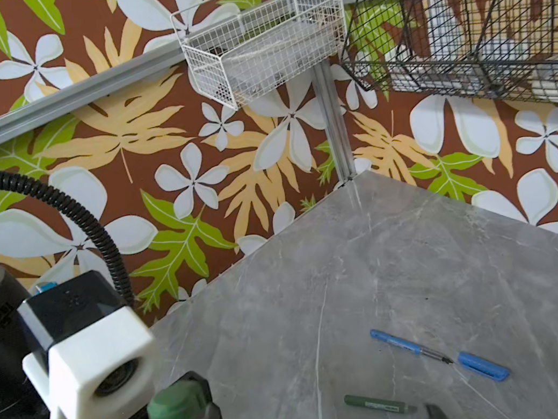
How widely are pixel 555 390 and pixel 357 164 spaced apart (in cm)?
64.2

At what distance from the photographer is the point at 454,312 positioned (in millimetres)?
511

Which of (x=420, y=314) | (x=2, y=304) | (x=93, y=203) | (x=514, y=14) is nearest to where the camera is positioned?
(x=2, y=304)

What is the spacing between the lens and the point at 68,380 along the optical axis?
13.2cm

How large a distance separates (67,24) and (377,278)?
0.624 meters

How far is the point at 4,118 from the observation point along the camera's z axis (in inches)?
22.33

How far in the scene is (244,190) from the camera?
842mm

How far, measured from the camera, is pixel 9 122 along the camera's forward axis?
57.6cm

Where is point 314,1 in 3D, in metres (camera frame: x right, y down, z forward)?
(0.072, -0.375, 0.709)

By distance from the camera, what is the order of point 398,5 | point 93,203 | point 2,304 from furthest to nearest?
point 93,203 → point 398,5 → point 2,304

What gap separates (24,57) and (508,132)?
0.746 meters

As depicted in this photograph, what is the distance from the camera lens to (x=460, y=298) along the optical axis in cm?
52.6

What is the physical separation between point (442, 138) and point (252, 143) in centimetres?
39.9

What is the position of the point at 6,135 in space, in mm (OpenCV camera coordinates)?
(-396, -99, 574)

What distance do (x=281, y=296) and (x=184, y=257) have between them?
0.830ft

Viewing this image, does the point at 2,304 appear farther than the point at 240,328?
No

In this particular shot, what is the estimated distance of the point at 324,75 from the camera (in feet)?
2.757

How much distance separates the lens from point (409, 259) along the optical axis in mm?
626

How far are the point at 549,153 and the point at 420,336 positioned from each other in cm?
31.8

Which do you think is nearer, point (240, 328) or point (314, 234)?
point (240, 328)

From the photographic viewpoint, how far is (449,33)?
0.535 meters

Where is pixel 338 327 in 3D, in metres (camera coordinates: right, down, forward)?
(0.098, 0.177, 0.571)

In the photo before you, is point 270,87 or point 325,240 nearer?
point 270,87
